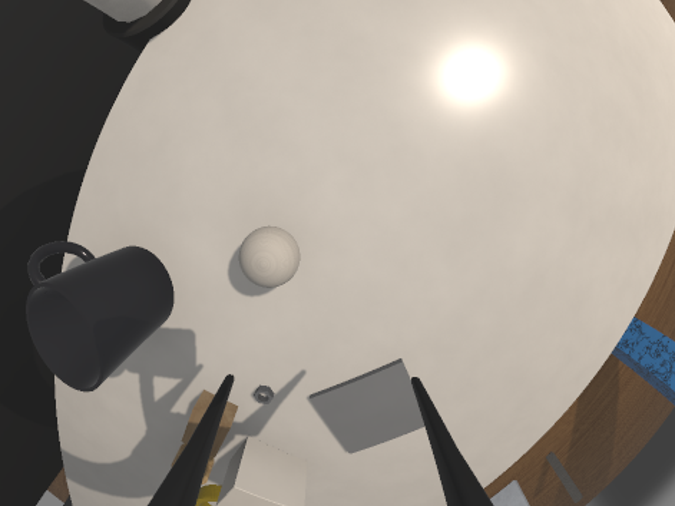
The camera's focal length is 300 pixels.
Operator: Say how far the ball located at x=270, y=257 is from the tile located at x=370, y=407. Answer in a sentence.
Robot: The distance from the ball located at x=270, y=257 to the tile located at x=370, y=407 is 17.4 centimeters.
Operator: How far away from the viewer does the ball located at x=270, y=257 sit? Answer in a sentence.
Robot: The distance between the camera and the ball located at x=270, y=257 comes out to 18.4 centimeters.
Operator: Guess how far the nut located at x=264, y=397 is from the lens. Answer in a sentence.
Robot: The picture puts the nut located at x=264, y=397 at a depth of 25.3 centimeters.
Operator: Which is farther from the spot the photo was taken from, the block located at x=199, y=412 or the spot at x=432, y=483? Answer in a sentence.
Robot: Checking the block located at x=199, y=412 against the spot at x=432, y=483, the farther from the camera turns out to be the spot at x=432, y=483.
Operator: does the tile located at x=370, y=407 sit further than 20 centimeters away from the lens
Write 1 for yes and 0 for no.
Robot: 1
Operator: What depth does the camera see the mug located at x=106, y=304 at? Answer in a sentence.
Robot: The distance between the lens and the mug located at x=106, y=304 is 14.5 centimeters.
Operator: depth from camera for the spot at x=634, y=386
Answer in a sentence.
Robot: The camera is separated from the spot at x=634, y=386 by 138.7 centimeters.
